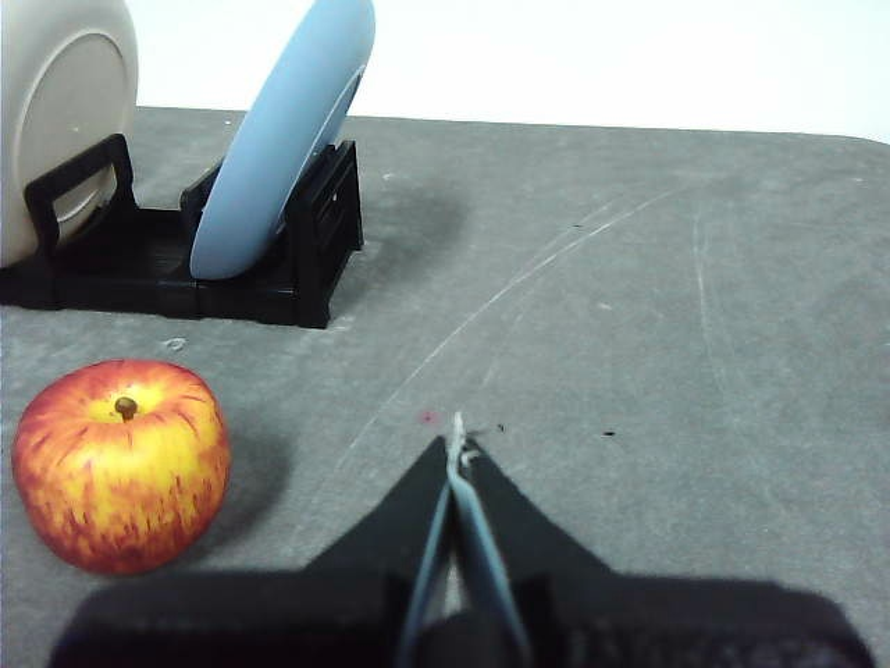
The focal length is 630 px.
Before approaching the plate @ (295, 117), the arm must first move 2.9 in to the left and 2.3 in up.
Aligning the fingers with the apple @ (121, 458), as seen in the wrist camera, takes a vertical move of 1.5 in down.
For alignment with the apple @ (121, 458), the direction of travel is left.
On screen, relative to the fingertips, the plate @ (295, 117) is higher.
